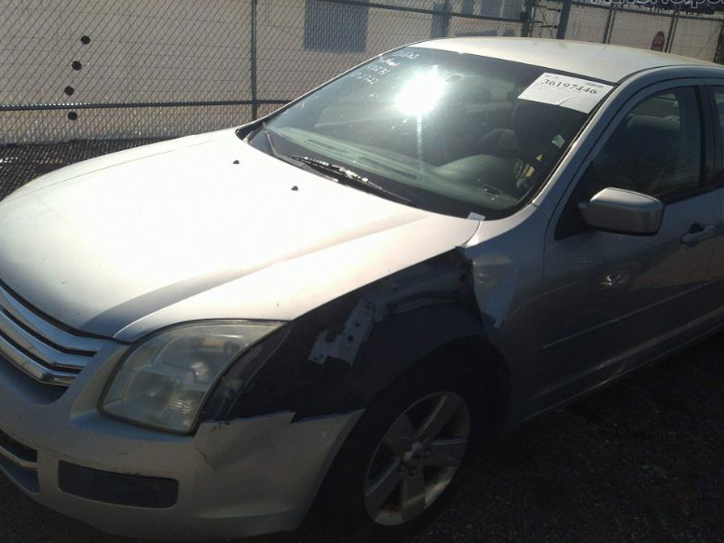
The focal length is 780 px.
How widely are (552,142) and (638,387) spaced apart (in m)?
1.69

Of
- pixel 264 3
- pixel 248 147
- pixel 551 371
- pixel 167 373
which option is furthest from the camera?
pixel 264 3

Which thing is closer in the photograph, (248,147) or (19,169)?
(248,147)

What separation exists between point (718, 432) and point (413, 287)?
2158 mm

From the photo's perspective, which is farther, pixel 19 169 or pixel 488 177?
pixel 19 169

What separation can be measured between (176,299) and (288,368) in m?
0.38

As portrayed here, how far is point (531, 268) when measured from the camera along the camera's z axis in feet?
8.91

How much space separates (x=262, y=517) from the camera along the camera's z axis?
7.35 ft

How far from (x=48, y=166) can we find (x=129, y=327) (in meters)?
5.51

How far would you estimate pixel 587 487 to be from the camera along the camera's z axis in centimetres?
316

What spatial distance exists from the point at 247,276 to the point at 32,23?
242 inches

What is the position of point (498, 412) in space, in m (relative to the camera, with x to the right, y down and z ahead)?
(0.49, 0.51, 2.81)

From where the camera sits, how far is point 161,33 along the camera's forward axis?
8159 mm

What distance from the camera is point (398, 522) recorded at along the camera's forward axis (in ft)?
8.64

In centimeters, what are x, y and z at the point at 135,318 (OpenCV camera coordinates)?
(-62, 13, 218)

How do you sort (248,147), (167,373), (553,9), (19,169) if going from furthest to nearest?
(553,9) → (19,169) → (248,147) → (167,373)

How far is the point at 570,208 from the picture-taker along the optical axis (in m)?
2.87

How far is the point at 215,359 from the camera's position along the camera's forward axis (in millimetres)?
2129

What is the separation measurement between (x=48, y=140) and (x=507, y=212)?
20.1ft

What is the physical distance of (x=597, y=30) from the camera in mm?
13997

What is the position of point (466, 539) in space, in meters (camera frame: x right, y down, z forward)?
(0.38, 0.97, 2.79)

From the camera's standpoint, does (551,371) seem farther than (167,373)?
Yes

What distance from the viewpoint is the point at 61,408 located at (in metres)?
2.15
